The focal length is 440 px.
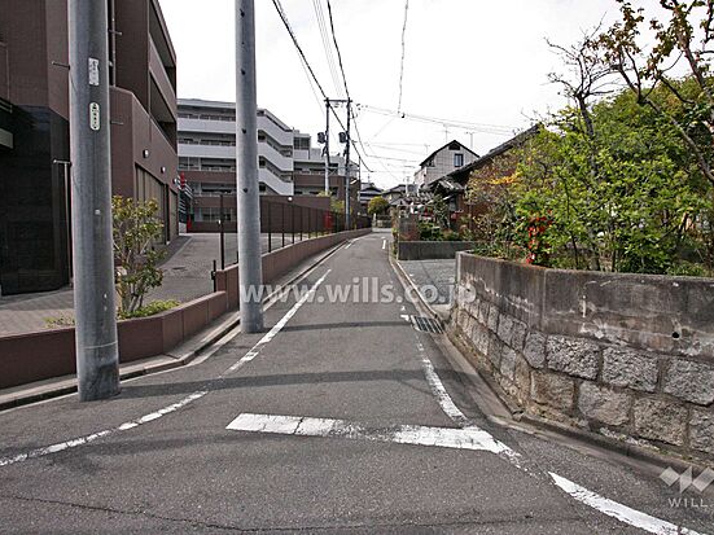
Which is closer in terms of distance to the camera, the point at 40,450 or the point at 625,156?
the point at 40,450

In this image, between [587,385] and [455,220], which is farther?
[455,220]

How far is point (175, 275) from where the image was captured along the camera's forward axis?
11985 millimetres

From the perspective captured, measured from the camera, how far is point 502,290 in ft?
17.0

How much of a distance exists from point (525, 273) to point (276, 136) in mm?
48699

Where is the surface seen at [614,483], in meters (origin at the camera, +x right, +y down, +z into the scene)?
(1.78, 1.49, 3.04)

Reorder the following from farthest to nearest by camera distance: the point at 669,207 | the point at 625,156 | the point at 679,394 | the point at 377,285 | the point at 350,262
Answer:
the point at 350,262 → the point at 377,285 → the point at 625,156 → the point at 669,207 → the point at 679,394

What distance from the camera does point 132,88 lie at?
16.3 m

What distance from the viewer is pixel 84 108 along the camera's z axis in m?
4.55

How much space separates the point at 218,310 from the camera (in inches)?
343

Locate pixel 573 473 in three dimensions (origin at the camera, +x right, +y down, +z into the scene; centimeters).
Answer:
(156, 148, 317)

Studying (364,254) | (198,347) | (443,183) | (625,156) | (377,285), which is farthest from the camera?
(443,183)

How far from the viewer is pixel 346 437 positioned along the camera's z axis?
147 inches

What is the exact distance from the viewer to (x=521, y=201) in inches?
198

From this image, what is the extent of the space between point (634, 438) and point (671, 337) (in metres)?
0.85

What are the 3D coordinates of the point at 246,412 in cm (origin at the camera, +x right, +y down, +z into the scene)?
(-106, 140, 426)

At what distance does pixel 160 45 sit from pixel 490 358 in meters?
23.2

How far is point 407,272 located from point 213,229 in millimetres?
26989

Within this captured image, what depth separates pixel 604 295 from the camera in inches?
142

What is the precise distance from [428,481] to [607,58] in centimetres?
440

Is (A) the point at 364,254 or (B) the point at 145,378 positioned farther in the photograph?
(A) the point at 364,254

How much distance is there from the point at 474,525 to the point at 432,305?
767 centimetres

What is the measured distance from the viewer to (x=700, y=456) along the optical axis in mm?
3129
